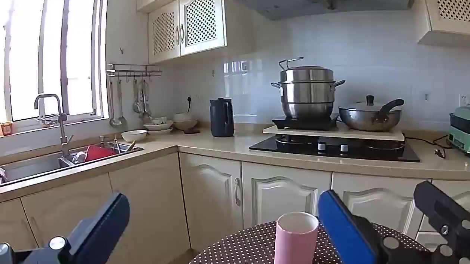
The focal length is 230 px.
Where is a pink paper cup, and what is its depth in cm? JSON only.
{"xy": [292, 257], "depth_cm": 36.0}
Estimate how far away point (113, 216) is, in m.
0.093
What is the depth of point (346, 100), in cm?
117.3
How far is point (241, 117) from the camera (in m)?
1.630
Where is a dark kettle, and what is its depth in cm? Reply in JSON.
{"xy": [222, 112], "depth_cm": 133.0}
